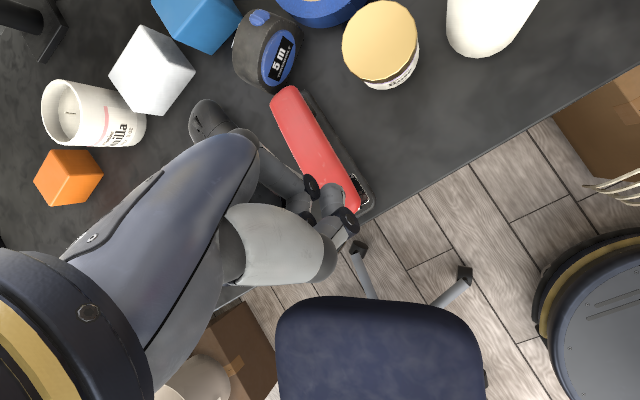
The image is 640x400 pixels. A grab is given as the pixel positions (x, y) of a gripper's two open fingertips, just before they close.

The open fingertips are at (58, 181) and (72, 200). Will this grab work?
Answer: No

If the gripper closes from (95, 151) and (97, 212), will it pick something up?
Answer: No

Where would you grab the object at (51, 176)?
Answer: [[72, 146], [74, 205]]

